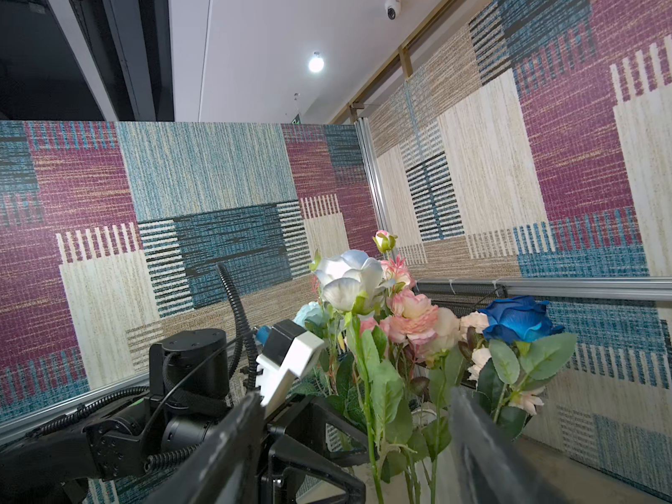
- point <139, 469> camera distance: 27.5cm
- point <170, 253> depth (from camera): 70.2cm
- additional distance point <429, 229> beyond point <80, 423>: 53.0cm
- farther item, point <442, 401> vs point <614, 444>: point <614, 444>
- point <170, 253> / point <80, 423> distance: 45.2cm
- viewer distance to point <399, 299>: 34.2cm
